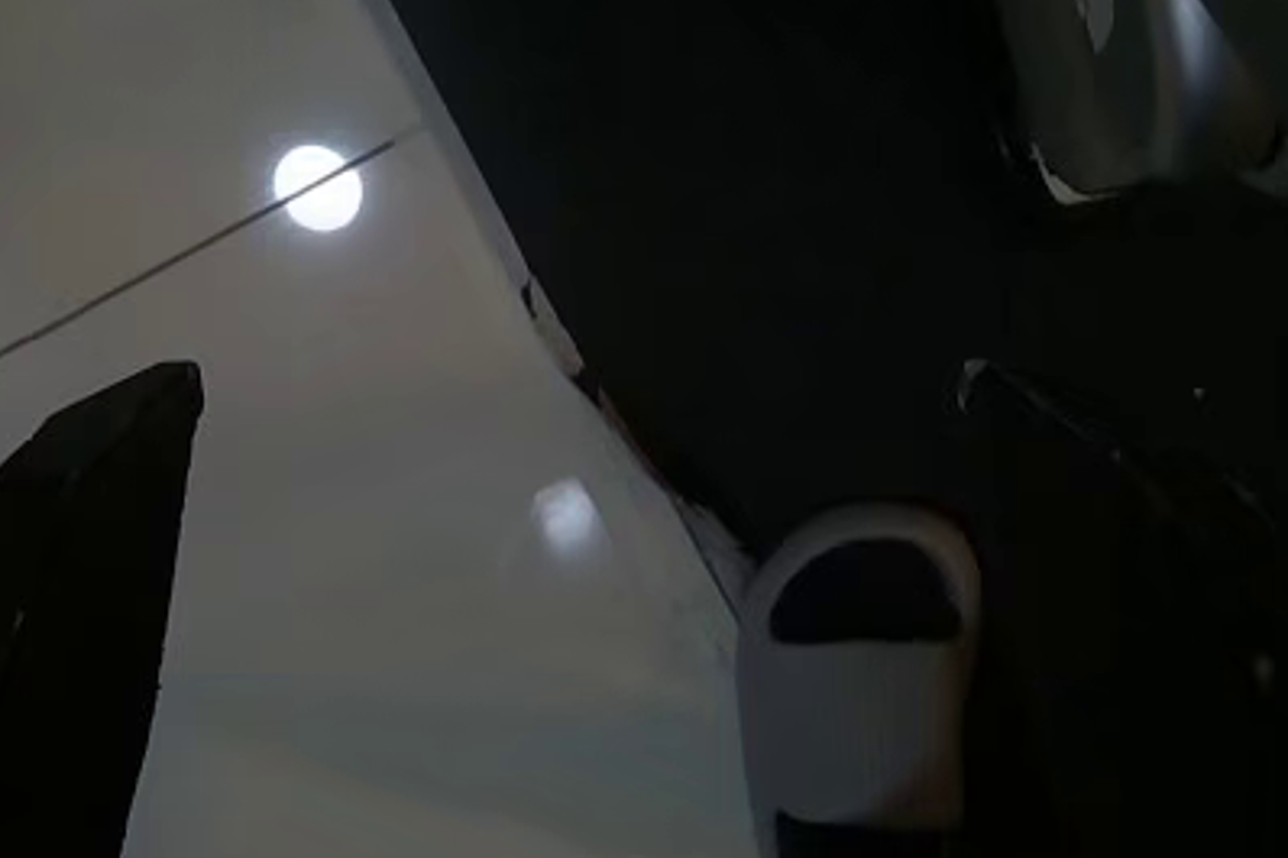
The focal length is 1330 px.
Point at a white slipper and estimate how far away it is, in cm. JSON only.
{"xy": [855, 723], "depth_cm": 57.9}
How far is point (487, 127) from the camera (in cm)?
60.6
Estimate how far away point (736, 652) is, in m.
0.65
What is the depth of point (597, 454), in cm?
63.4
